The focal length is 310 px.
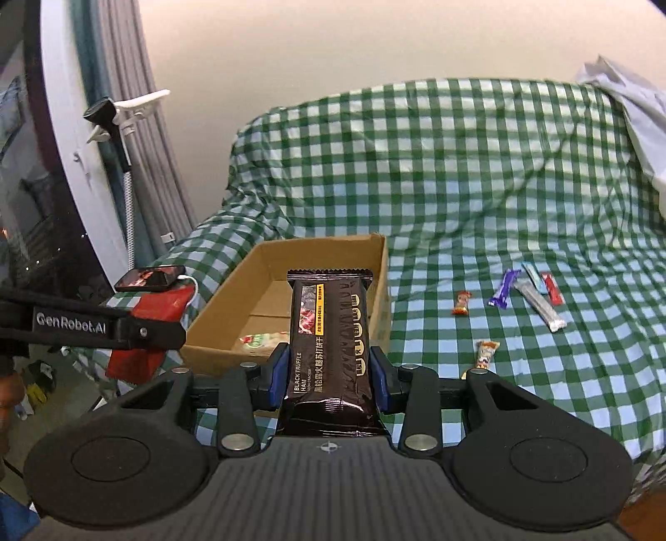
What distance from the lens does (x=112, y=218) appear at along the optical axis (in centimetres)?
101.7

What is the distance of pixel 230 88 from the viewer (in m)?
0.90

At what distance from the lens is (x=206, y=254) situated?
64.6 centimetres

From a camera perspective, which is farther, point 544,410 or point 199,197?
point 199,197

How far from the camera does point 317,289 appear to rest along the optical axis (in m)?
0.16

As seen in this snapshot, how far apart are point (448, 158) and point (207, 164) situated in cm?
87.4

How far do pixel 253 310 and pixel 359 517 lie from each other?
61.5cm

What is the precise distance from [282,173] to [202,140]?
1.526 feet

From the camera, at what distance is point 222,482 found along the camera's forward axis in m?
0.04

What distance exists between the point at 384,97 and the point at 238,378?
823 millimetres

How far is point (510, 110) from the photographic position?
2.057 feet

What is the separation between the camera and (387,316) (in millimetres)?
518

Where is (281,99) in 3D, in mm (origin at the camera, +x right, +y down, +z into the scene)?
(-160, -585, 893)

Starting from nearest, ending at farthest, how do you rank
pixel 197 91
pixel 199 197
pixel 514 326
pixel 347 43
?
pixel 514 326
pixel 347 43
pixel 197 91
pixel 199 197

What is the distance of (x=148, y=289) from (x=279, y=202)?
467 mm

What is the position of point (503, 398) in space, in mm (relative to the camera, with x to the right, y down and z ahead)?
(49, 34, 74)

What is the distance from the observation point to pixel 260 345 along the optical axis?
1.619 feet

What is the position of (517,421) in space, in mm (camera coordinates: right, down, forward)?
(43, 33, 57)

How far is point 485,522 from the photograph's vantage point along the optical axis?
0.03 metres

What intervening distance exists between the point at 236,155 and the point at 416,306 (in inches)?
26.72

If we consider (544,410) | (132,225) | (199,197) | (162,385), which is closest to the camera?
(544,410)

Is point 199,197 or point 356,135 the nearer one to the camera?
point 356,135
